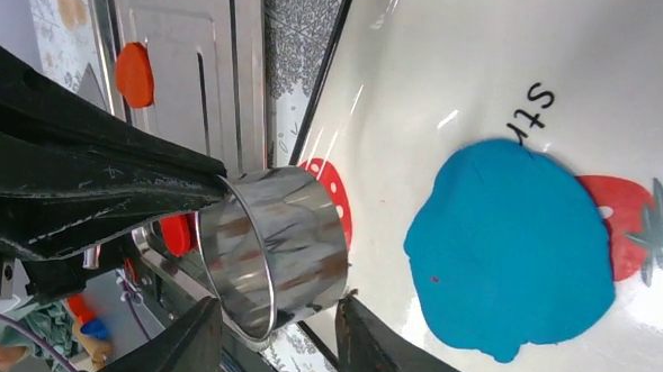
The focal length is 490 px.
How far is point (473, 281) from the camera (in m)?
0.256
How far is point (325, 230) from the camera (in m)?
0.185
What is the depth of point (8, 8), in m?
0.683
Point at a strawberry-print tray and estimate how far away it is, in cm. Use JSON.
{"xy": [587, 65], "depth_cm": 18.3}
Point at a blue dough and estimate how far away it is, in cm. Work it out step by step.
Location: (507, 236)
Opposite edges: (467, 147), (541, 343)
Span in the image = √((541 - 467)² + (343 - 147)²) = 210 px
True span ≈ 10.3 cm
Depth = focal length · true span / span in the image = 490 · 10.3 / 210 = 24.0 cm
